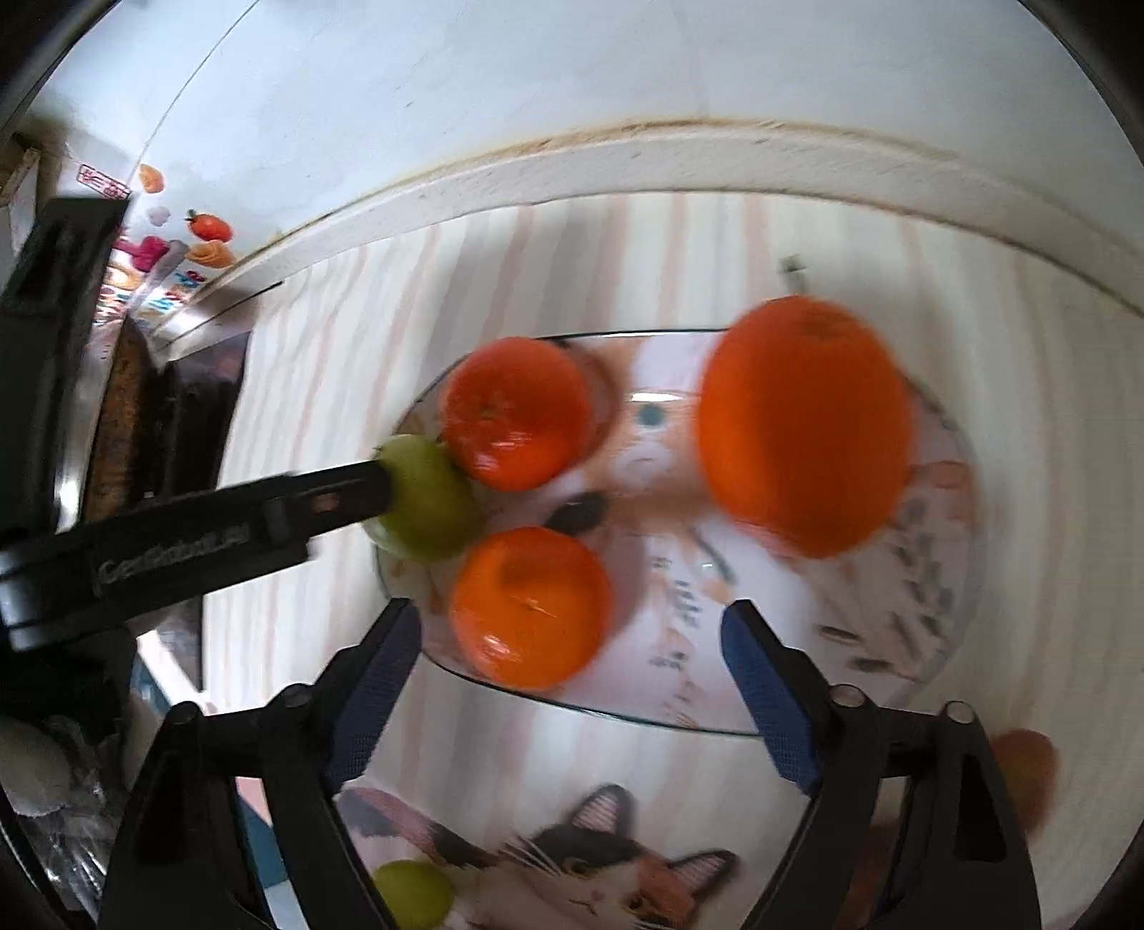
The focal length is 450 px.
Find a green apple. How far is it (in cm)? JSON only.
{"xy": [428, 501], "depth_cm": 17.5}
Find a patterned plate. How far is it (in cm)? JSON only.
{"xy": [929, 630], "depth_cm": 12.3}
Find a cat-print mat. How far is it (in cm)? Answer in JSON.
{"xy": [558, 859], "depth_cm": 17.8}
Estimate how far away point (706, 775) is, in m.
0.164
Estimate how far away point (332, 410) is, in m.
0.288
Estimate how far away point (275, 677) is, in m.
0.276
